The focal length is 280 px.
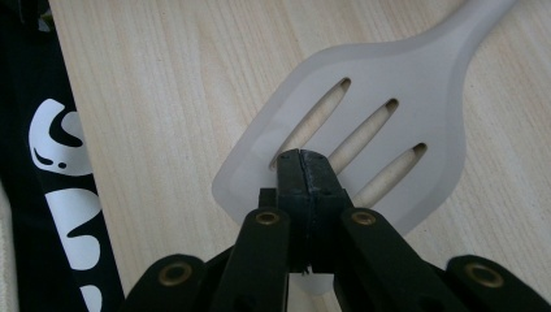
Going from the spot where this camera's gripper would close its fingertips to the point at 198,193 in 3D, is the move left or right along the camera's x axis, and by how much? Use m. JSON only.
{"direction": "left", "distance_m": 0.041}

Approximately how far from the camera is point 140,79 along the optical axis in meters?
0.128

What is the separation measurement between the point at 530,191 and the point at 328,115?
81 mm

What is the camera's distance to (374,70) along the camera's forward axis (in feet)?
0.385

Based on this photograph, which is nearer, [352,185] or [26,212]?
[352,185]

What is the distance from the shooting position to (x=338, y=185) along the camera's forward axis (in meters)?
0.079

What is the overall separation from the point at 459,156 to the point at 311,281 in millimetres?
75

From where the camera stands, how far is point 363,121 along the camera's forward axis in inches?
4.53

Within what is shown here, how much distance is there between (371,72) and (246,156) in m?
0.063

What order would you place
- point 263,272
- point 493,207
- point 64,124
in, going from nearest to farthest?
point 263,272 → point 493,207 → point 64,124

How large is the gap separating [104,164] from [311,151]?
91 mm

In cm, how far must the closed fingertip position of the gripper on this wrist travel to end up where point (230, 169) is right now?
2.8

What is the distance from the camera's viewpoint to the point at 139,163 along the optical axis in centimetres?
12.3

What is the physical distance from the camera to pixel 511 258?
10.3cm

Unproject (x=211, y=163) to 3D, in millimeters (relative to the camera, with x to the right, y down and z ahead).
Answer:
(-27, 3, 120)

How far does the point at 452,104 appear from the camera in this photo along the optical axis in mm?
112

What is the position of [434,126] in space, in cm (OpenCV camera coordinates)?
(6.4, -1.2, 11.2)

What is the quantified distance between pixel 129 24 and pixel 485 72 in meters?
0.158

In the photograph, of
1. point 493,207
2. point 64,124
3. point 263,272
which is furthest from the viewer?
point 64,124

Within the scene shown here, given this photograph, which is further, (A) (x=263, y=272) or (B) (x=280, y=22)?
(B) (x=280, y=22)

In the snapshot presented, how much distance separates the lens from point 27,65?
0.143m

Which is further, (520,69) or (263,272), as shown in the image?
(520,69)

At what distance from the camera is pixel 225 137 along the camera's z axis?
12.1cm

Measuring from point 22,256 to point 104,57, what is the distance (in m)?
0.106

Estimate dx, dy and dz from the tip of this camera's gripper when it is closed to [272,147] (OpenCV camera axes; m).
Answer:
(-0.010, -0.010, 0.006)

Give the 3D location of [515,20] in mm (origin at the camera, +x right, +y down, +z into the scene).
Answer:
(98, -55, 115)

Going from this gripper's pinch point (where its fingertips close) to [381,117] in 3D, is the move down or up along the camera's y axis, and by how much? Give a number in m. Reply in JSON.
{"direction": "up", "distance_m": 0.022}
